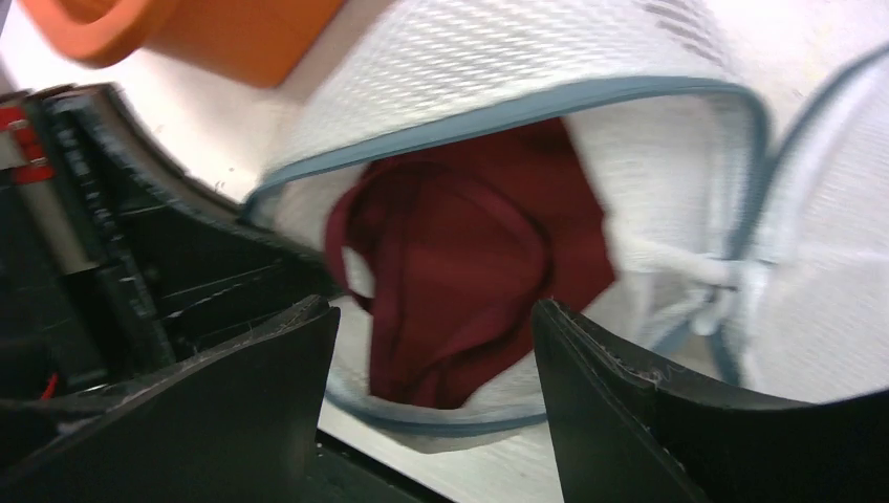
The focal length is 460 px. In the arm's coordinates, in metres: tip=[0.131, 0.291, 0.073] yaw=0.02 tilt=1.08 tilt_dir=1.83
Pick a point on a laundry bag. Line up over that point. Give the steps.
Laundry bag: pixel (464, 72)
Spot straight below the gripper: (464, 309)
Offset right in the picture ≈ 0.022 m
Offset up in the picture ≈ 0.064 m
Picture right, in the arm's axes = (cos(yaw), sin(yaw)) = (cos(0.02), sin(0.02)) = (1.000, 0.020)
Picture up, in the arm's axes = (-sin(yaw), cos(yaw)) = (-0.020, 1.000)
Move = offset right * picture right + offset up * picture up = 0.022 * (1.000, 0.020) + 0.064 * (-0.020, 1.000) = (0.021, 0.064) m
Goal = tip + move = (0.131, 0.291) + (0.021, 0.064) = (0.152, 0.355) m
Distance to move = sqrt(0.021^2 + 0.064^2) = 0.067 m
Lined up already (within 0.02 m)? 0.067 >= 0.02, so no
